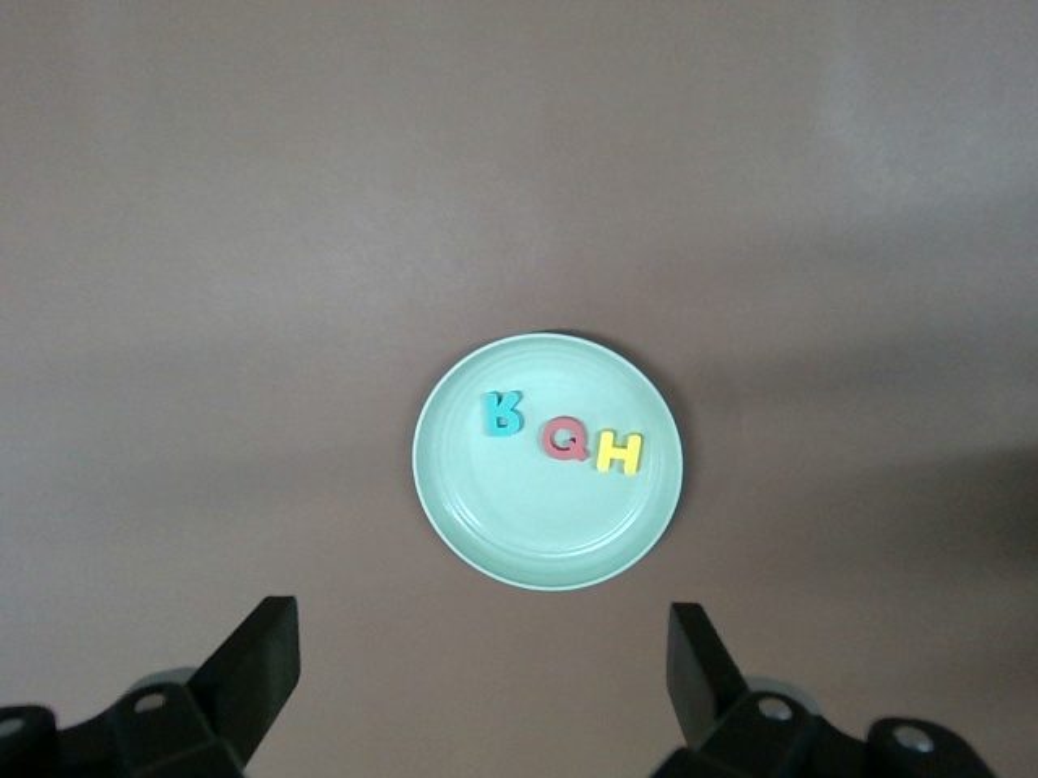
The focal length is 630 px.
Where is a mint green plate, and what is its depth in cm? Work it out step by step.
Pixel: (536, 519)
Endpoints: (412, 461), (681, 461)
Apparent span = 681 - 412 = 269 px
Real span ≈ 20.1 cm
Depth = focal length × real span / apparent span = 630 × 20.1 / 269 = 47.1 cm
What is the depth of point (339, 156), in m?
0.461
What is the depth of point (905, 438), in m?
0.455
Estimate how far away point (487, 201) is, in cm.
45.5
